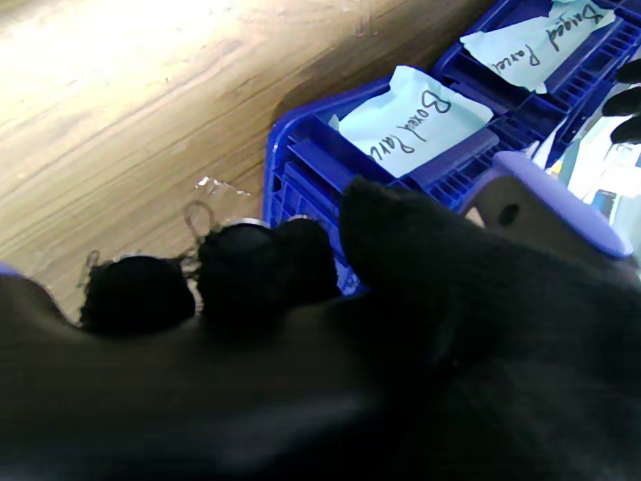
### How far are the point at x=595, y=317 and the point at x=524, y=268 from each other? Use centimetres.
1.5

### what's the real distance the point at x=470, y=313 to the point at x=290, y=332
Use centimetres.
3.7

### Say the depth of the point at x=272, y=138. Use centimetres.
27.8

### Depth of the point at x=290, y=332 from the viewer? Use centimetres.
7.8

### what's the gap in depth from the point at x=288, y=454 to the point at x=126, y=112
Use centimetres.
13.5

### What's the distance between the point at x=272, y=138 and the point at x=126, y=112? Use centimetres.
10.6

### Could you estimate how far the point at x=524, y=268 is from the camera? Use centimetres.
7.8

